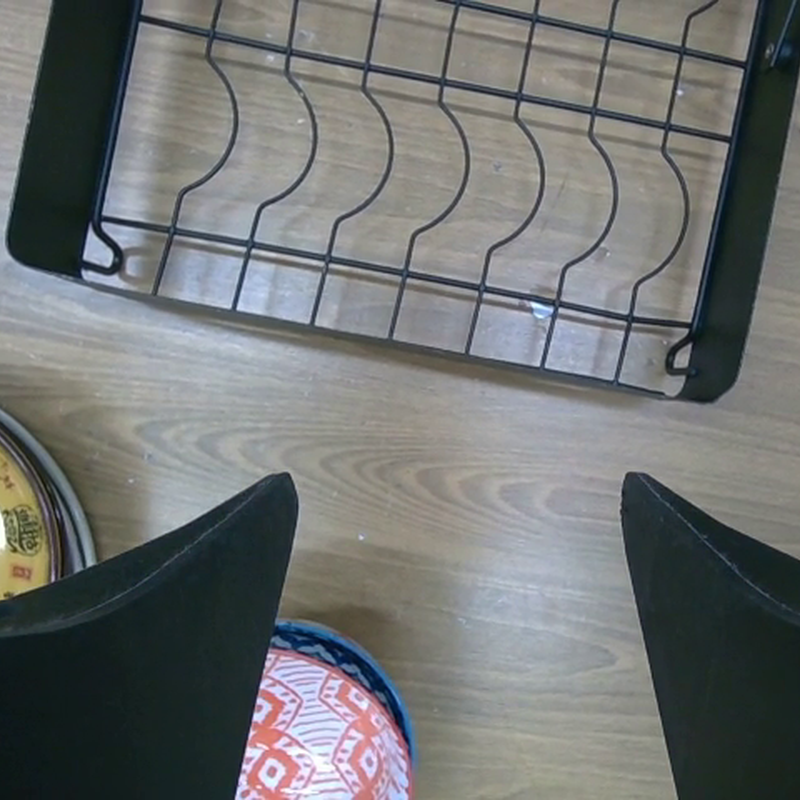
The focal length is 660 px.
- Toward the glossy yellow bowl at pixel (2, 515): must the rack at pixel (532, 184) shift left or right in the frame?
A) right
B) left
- B
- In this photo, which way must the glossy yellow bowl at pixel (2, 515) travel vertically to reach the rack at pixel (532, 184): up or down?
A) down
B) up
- B
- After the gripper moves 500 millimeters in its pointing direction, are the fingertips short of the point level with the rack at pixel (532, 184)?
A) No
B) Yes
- A
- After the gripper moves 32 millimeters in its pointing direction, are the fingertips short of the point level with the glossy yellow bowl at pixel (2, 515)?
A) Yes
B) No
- A
